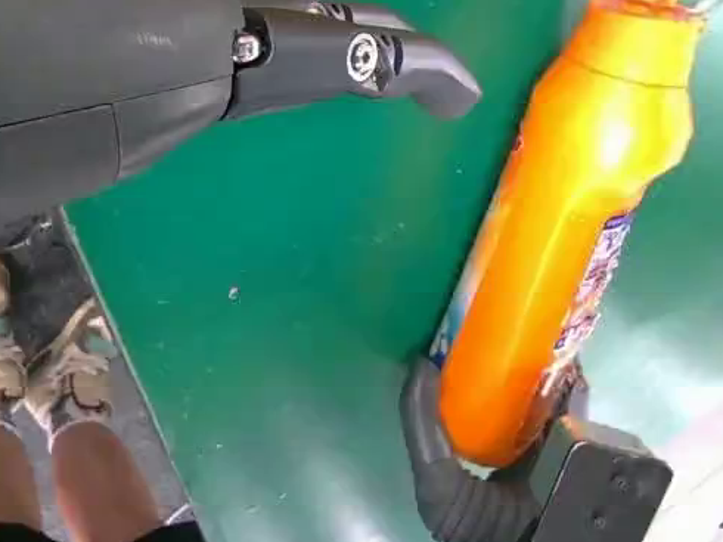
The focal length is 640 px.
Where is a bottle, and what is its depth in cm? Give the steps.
Pixel: (605, 126)
Opposite edges: (506, 165), (631, 215)
Span in the image = √((631 - 506)² + (215 - 165)²) = 135 px
Physical span ≈ 6.1 cm
Depth = focal length · physical span / span in the image = 640 · 6.1 / 135 = 28.9 cm
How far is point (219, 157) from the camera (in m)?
0.241
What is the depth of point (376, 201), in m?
0.298
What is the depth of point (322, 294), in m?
0.316
